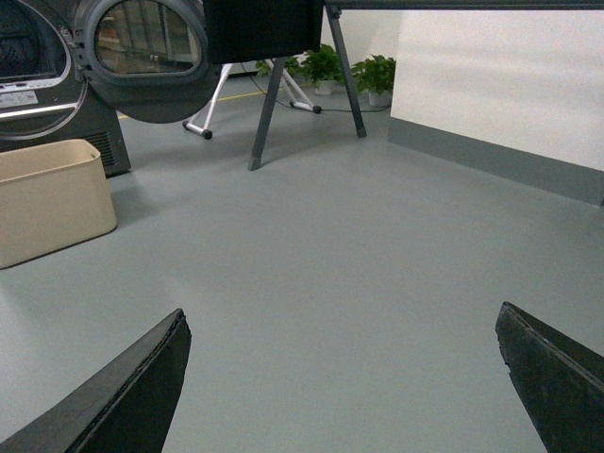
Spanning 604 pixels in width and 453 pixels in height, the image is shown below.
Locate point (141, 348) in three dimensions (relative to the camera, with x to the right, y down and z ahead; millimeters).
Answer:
(-35, 26, 81)

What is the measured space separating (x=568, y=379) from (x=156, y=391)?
8.6 cm

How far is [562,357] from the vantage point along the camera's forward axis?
0.076 metres

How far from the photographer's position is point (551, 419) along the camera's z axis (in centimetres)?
8.1

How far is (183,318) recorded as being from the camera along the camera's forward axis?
0.336 ft

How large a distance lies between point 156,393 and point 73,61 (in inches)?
60.42

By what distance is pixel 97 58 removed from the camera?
4.143 feet

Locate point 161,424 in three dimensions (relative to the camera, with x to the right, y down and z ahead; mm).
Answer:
(-32, 44, 85)

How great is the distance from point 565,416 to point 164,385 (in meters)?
0.086

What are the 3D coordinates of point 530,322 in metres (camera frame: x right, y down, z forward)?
(0.054, 0.022, 0.088)

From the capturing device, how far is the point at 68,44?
1244 mm

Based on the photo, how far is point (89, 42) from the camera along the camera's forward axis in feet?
4.061

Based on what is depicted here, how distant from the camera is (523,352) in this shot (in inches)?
3.45

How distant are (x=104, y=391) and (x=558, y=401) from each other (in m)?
0.092

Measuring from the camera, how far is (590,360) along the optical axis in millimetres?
75

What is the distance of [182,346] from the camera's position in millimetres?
95
